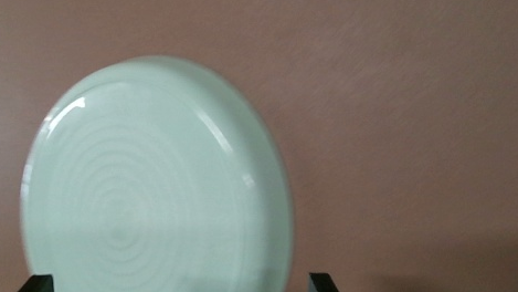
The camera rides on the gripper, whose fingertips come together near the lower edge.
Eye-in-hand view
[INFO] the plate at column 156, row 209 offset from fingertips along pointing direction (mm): 55
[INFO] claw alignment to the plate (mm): 16 left and 12 up
